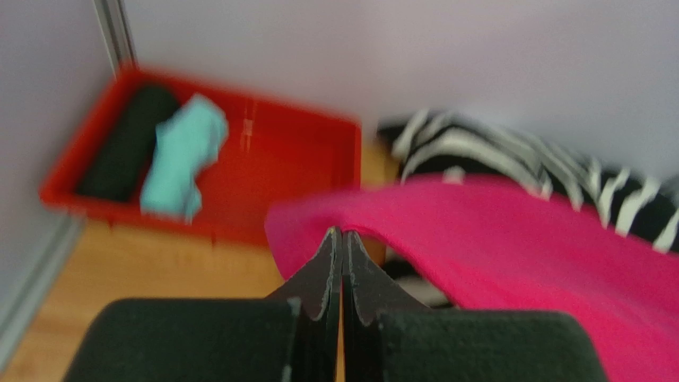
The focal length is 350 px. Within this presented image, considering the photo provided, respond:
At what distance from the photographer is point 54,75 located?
45.8 cm

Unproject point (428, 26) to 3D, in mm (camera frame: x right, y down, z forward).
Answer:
(132, -263, 535)

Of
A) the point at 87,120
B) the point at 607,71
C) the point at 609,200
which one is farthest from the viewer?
the point at 609,200

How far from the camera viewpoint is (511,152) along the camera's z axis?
0.65m

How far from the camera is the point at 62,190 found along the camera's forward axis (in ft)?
1.55

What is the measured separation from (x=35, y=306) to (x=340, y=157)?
1.718ft

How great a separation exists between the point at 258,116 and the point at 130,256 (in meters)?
0.33

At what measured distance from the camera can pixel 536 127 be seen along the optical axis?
68.0 cm

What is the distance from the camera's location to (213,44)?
23.00 inches

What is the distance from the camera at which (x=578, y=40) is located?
0.54 meters

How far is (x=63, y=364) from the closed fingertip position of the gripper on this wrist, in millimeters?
481

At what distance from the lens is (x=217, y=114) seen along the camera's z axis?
2.126ft

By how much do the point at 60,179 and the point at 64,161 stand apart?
0.03 meters

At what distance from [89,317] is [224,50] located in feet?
1.50

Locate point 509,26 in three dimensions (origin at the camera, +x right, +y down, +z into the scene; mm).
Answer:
(255, -259, 527)

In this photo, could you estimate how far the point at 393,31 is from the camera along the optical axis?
0.55 meters

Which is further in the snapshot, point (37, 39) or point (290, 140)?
point (290, 140)

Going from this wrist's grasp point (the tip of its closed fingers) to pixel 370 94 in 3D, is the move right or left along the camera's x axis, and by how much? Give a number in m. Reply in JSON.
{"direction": "right", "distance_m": 0.050}

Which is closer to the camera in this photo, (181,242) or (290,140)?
(181,242)

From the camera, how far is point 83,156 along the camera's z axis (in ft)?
1.65

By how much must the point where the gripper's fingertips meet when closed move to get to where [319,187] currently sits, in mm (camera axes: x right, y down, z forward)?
(-49, -33, 530)

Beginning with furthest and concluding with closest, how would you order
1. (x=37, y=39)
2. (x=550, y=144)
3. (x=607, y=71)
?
(x=550, y=144) > (x=607, y=71) > (x=37, y=39)

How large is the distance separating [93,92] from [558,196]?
2.640 feet

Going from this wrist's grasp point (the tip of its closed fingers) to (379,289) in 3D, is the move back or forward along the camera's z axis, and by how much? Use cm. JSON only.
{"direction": "back", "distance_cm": 6.5}

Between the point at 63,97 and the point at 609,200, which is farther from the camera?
the point at 609,200

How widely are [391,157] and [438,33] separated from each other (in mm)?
289

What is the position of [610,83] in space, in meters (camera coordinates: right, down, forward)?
(0.464, -0.193, 0.593)
